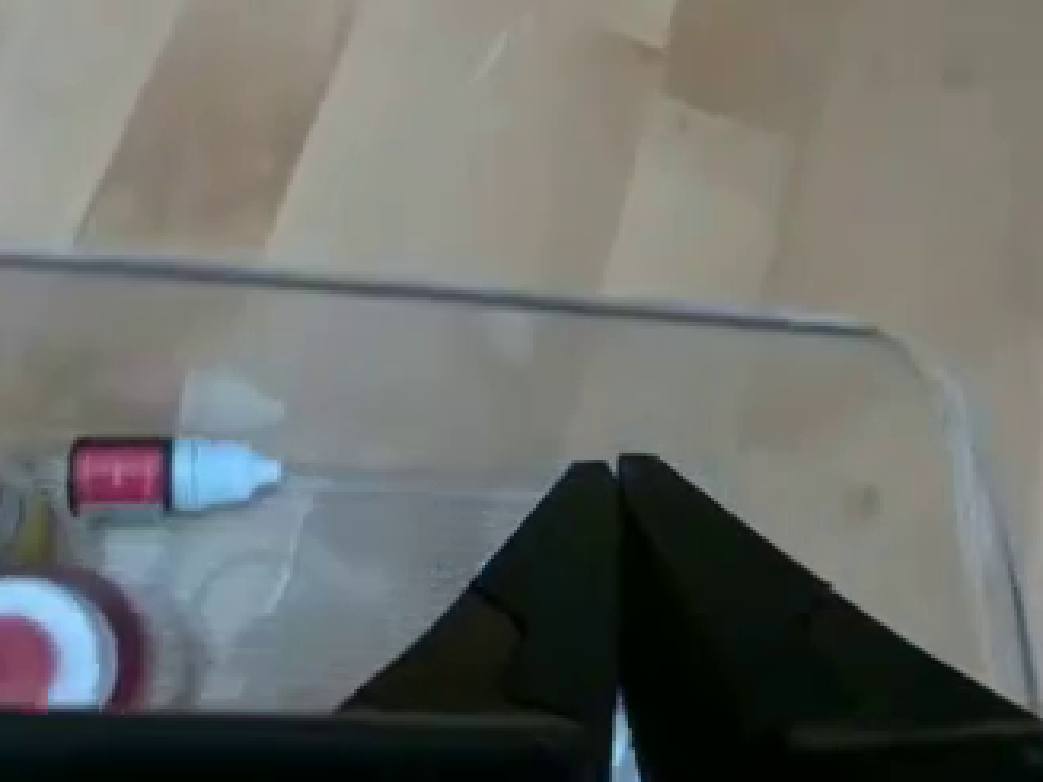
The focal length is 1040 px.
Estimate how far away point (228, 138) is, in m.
0.295
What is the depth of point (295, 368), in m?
0.279
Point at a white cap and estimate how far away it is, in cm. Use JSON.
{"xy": [221, 473], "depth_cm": 24.9}
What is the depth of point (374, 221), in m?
0.296
